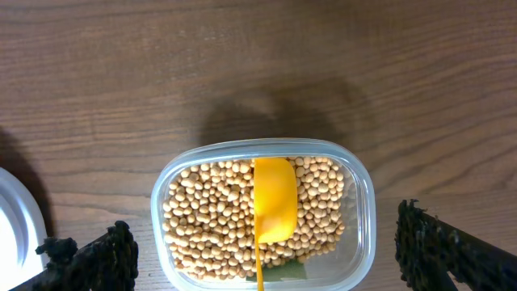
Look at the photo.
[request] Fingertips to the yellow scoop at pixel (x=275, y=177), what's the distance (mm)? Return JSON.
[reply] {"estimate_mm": 102}
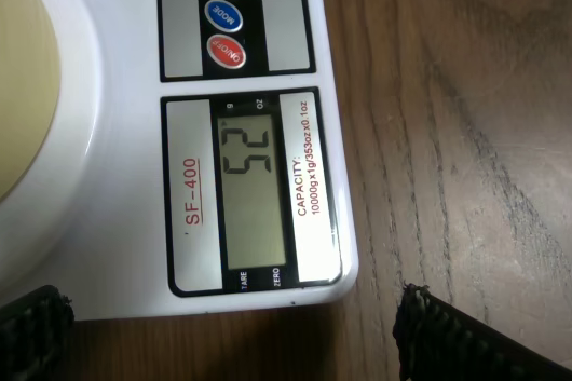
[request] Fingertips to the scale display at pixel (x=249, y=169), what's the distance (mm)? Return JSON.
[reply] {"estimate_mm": 46}
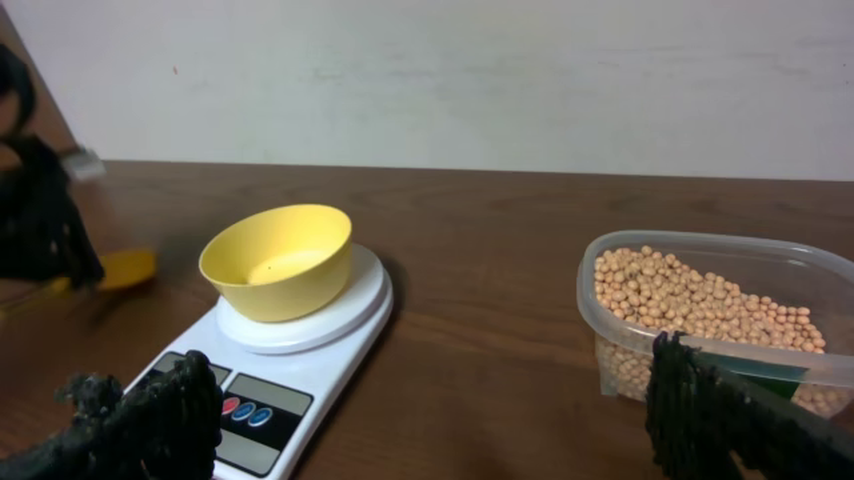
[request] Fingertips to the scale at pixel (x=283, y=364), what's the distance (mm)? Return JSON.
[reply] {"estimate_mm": 242}
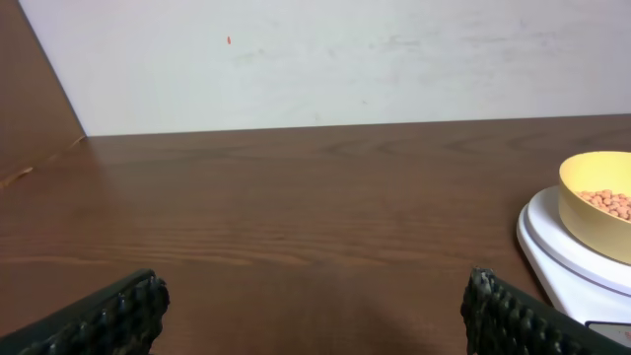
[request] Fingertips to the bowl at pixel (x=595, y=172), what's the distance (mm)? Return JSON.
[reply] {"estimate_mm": 336}
